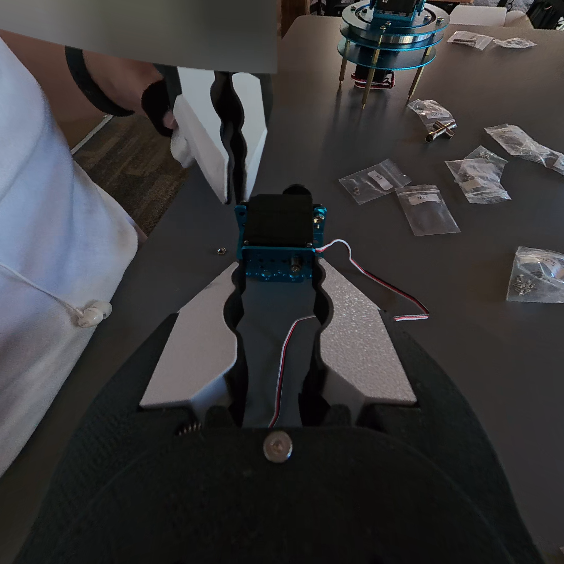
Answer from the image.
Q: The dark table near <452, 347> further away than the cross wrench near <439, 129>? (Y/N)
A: N
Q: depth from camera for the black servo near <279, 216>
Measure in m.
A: 0.142 metres
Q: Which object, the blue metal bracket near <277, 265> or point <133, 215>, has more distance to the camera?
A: point <133, 215>
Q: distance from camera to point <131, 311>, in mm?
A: 181 millimetres
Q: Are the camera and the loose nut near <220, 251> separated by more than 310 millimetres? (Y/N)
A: N
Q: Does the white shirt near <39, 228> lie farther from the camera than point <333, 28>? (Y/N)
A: N
